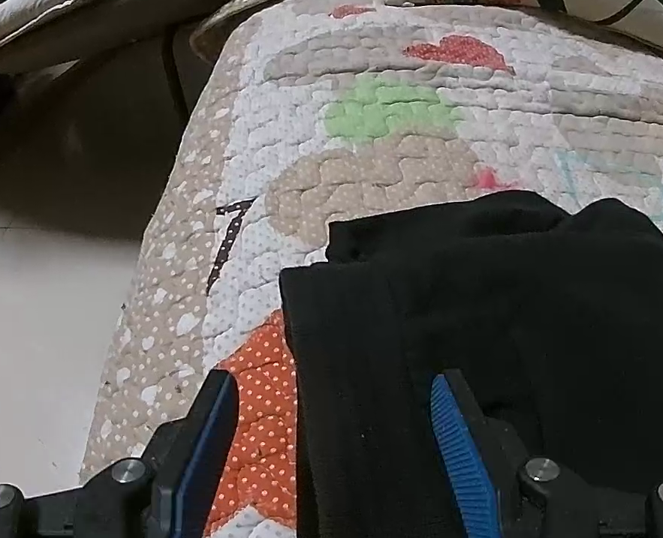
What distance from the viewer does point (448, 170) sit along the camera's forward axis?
0.27 meters

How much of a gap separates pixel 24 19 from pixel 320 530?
1.960 feet

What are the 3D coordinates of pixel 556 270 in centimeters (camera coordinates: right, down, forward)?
(8.5, 0.1, 16.1)

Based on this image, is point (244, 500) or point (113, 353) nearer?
point (244, 500)

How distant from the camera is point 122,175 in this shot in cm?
79.8

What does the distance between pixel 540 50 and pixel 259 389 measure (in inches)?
15.52

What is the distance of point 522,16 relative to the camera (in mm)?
402

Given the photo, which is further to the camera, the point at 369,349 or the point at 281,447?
the point at 281,447

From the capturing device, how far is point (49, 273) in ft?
2.17

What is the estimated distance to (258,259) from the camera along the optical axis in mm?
237

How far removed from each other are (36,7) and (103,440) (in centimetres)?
49.4

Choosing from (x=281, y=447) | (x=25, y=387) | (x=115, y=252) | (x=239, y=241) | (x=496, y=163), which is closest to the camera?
(x=281, y=447)

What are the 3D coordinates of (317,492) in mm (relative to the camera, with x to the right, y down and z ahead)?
(-4, 62, 118)

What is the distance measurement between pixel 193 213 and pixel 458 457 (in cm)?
23.1

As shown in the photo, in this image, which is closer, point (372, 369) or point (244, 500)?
point (372, 369)

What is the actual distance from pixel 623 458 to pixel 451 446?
75 millimetres

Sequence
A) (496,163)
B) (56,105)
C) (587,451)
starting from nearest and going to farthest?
(587,451), (496,163), (56,105)

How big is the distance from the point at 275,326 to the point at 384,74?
0.23 metres

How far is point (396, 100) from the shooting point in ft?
1.03

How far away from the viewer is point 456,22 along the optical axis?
1.295ft

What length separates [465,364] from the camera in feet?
0.46

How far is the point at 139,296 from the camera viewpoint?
0.875ft

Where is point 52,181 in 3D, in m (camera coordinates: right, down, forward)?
(-0.561, -0.173, 0.796)
